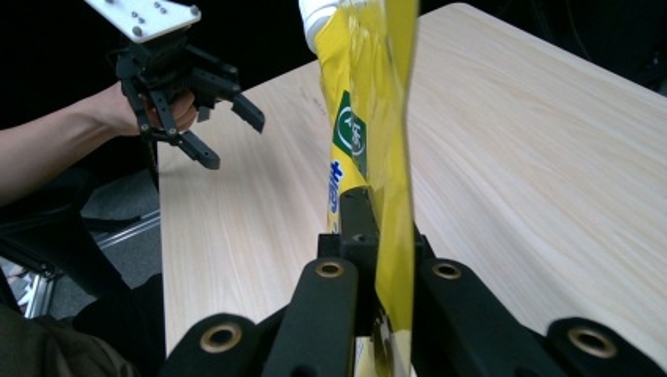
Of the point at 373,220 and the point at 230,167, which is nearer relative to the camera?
the point at 373,220

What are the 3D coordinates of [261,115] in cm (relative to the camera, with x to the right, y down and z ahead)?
(-7.1, -7.3, 34.4)

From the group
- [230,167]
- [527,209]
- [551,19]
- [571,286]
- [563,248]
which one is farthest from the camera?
[551,19]

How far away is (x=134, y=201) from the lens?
1.41 meters

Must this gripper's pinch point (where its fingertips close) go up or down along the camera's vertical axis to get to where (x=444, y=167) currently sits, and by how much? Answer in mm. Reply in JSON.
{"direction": "up", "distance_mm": 31}

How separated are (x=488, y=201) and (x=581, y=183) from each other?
0.09 m

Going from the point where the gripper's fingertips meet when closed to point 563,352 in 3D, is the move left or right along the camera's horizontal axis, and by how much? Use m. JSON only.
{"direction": "right", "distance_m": 0.027}

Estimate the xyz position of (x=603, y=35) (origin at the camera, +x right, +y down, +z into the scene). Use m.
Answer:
(0.958, -0.543, 1.203)

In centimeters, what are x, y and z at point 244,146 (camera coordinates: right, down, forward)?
(-13.0, -6.1, 50.5)

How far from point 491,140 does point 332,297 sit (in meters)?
0.39

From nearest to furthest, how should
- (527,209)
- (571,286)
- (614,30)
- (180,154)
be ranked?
(571,286) < (527,209) < (180,154) < (614,30)

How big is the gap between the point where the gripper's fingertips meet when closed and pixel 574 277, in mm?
270

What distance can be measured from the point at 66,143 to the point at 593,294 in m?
0.56

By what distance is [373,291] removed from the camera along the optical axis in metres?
0.08

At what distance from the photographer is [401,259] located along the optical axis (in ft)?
0.22

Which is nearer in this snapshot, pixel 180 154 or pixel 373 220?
pixel 373 220

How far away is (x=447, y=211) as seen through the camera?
0.35 metres

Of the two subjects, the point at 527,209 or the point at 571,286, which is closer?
the point at 571,286

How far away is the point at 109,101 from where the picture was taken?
1.236 feet

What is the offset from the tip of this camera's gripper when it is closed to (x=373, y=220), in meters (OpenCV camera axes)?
(0.002, 0.002, -0.023)

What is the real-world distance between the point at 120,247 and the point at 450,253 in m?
1.33

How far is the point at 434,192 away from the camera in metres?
0.37

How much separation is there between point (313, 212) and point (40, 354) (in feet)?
1.07

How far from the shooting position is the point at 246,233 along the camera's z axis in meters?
0.40

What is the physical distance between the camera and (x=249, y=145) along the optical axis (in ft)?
1.65

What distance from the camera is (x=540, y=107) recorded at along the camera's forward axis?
416 millimetres

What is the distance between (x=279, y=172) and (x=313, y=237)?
121mm
